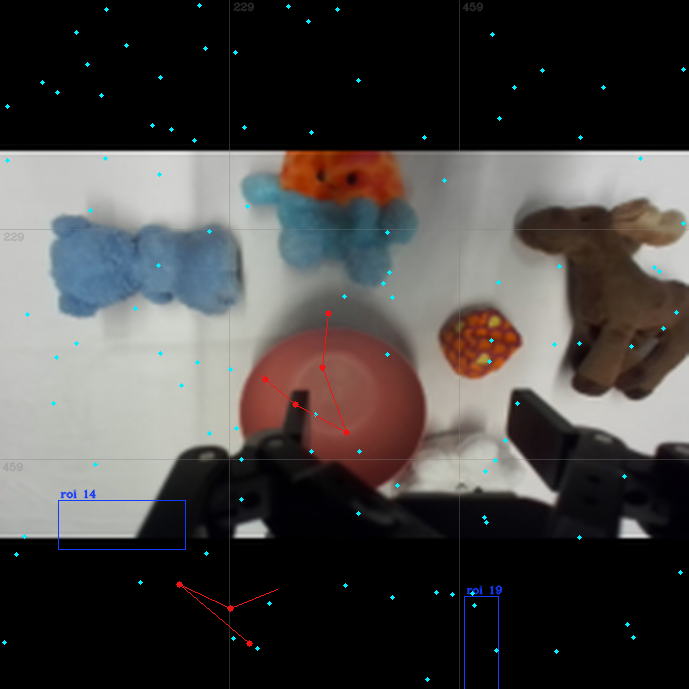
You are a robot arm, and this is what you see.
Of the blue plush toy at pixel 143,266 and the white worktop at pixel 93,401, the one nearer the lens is the blue plush toy.
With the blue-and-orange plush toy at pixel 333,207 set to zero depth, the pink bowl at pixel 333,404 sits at 10.5 centimeters.
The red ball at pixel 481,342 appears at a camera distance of 35.0 centimeters.
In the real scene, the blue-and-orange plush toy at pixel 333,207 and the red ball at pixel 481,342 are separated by 18.2 centimeters, point to point.
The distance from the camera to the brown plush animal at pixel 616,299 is 32.7 centimeters.
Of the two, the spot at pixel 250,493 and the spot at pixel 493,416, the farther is the spot at pixel 493,416.
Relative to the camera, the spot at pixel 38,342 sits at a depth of 39.2 centimeters.
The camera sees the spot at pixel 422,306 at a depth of 38.4 centimeters.
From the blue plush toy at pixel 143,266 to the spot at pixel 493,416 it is 38.5 centimeters.
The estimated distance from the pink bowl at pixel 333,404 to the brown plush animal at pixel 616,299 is 28.4 centimeters.
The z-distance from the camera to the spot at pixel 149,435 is 42.2 centimeters.
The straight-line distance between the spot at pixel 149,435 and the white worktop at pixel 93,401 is 6.9 centimeters.
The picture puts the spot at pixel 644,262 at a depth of 37.2 centimeters.
